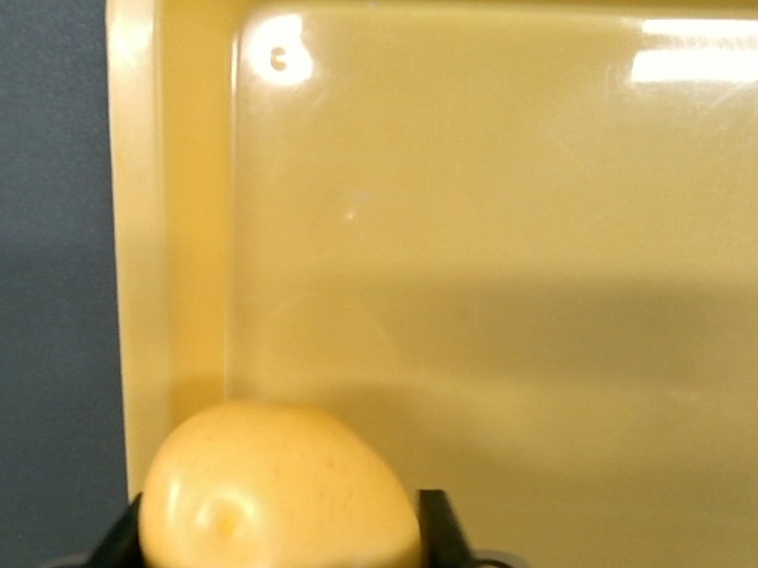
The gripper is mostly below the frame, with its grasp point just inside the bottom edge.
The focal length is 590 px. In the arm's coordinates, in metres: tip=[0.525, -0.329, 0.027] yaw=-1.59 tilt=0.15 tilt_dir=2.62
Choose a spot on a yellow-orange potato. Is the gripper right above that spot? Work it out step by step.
Yellow-orange potato: pixel (278, 516)
Spot straight below the gripper: (305, 483)
Error right in the image ~ 0.003 m
Error up in the image ~ 0.031 m (measured parallel to the ground, though from here the point appears below the landing spot)
Image right, in the arm's axes = (cos(yaw), sin(yaw)) = (cos(-1.59), sin(-1.59)) = (-0.019, -1.000)
Image up, in the arm's axes = (-sin(yaw), cos(yaw)) = (1.000, -0.019)
Move = error right * image right + error up * image up = 0.003 * (-0.019, -1.000) + 0.031 * (1.000, -0.019) = (0.031, -0.004) m
Target = tip + move = (0.525, -0.329) + (0.031, -0.004) = (0.556, -0.333) m
Length of the move = sqrt(0.031**2 + (-0.004)**2) = 0.031 m
Lined up (within 0.02 m)? 0.031 >= 0.02, so no
